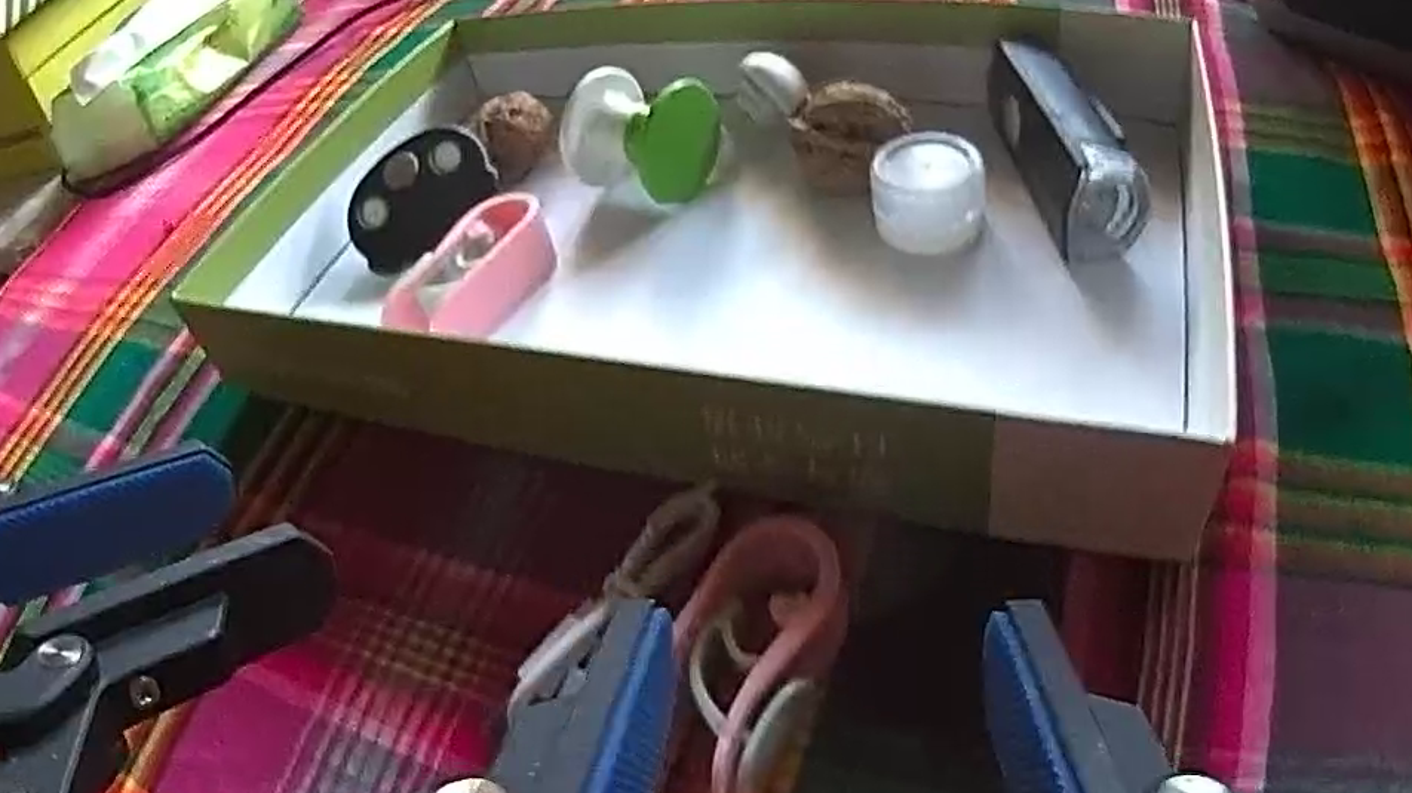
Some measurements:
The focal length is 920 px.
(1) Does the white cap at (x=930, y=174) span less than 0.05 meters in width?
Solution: yes
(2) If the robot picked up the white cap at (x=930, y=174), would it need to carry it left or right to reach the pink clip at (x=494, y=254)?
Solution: left
